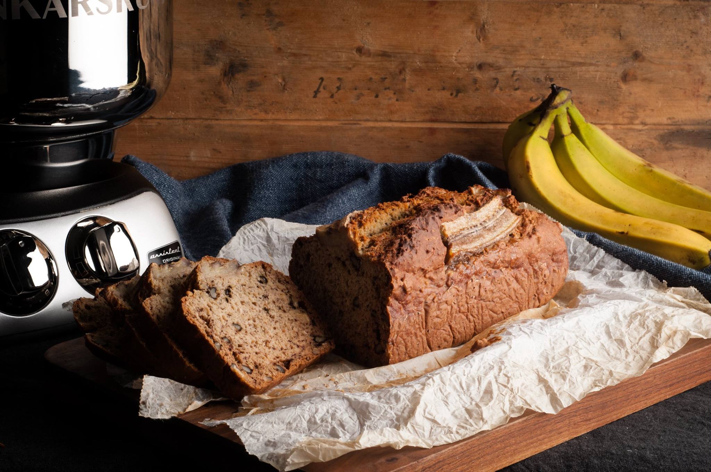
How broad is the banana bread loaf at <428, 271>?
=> 112 mm
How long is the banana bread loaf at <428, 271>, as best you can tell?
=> 192 mm
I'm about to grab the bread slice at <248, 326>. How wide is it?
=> 99 mm
